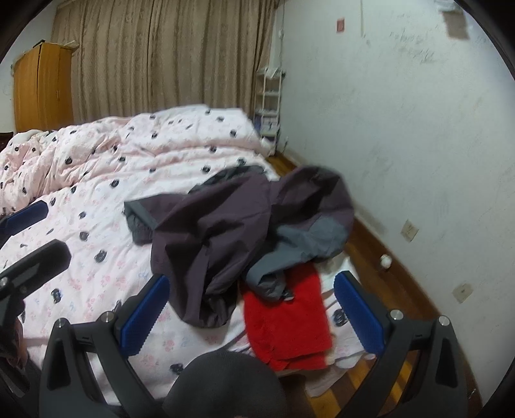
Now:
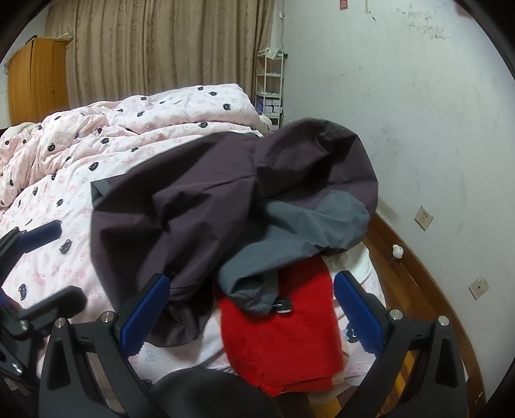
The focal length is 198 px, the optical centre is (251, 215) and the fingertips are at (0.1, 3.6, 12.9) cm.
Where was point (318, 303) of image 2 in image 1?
[311, 294]
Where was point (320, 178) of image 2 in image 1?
[313, 207]
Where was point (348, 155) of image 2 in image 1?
[333, 190]
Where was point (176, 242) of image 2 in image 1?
[217, 253]
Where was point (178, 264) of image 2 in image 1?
[217, 268]
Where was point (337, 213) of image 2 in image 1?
[323, 233]
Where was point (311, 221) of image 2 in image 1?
[306, 239]
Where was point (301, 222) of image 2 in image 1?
[299, 240]
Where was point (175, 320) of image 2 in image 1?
[212, 309]
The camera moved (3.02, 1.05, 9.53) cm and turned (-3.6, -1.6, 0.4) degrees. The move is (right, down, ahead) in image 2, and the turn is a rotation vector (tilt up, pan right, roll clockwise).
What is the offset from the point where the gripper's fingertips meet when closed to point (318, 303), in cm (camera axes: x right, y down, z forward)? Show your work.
In image 1: (311, 294)
Lens distortion: significant, but it mostly cancels in the depth
Without the rotation = (311, 294) rotated by (3.6, 1.6, -0.4) degrees = (316, 280)
Shift in y = 280 - 303 = -23 px
Pixels from centre = 280 - 215 = 65 px
Depth = (focal length × move down - pixels from centre × move ahead) / shift = (198 × 1.05 - 65 × 9.53) / (-23) = (207.9 - 619.45) / (-23) = -411.55 / (-23) = 17.9 cm
Right of the camera ≈ 6.8 cm
Down from the camera ≈ 8.9 cm
Offset = (right, down, depth) - fingertips = (6.8, 8.9, 17.9) - (0.1, 3.6, 12.9) = (6.7, 5.3, 5.0) cm
Between the fingers? no
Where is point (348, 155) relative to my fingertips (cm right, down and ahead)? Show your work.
In image 1: (333, 190)
Lens distortion: too large to triangulate
Depth ≈ 22.3 cm
Right of the camera ≈ 12.3 cm
Down from the camera ≈ -7.7 cm
Offset = (right, down, depth) - fingertips = (12.3, -7.7, 22.3) - (0.1, 3.6, 12.9) = (12.2, -11.3, 9.4) cm
Between the fingers? no
